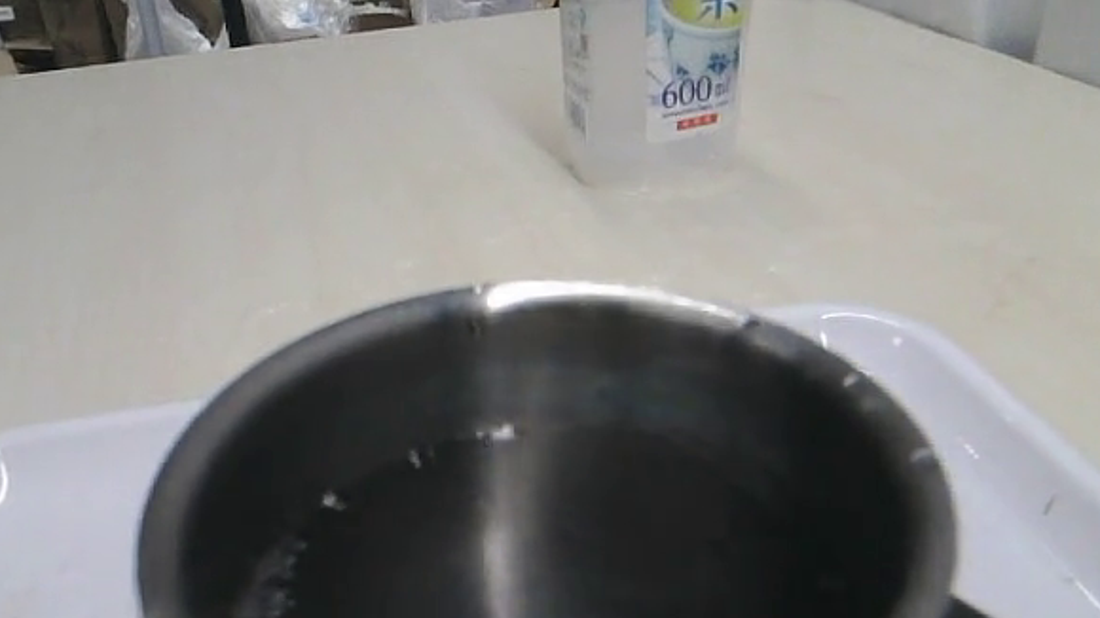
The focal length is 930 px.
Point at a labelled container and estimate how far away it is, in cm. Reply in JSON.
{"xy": [657, 76], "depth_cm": 34.7}
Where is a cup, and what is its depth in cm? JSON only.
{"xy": [552, 560], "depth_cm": 13.7}
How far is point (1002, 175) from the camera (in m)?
0.37
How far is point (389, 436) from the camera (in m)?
0.12
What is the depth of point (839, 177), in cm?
37.7
